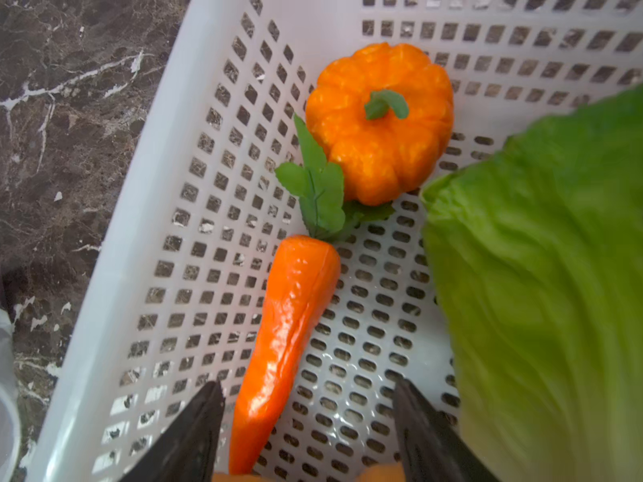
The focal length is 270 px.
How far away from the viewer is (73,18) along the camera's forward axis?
0.279m

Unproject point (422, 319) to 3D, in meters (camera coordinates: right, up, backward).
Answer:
(0.059, -0.043, -0.163)

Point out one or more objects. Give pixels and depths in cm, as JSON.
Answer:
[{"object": "carrot", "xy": [294, 317], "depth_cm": 14.6}]

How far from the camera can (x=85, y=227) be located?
0.770ft

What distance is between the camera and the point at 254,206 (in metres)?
0.152

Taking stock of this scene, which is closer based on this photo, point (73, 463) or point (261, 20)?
point (73, 463)

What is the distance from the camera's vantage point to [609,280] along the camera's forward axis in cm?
6.7

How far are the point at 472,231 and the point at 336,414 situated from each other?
0.133m

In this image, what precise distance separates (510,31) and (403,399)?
15.6 centimetres

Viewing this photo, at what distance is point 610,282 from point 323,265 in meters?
0.101

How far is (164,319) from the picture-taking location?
110 mm

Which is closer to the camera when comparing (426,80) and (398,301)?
(426,80)

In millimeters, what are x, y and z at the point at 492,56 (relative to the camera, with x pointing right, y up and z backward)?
(85, 86, -141)

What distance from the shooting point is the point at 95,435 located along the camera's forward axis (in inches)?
3.70

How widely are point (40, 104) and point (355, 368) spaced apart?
1.302 feet

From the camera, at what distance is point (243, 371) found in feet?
0.546

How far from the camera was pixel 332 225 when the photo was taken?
0.466 feet

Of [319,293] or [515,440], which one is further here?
[319,293]
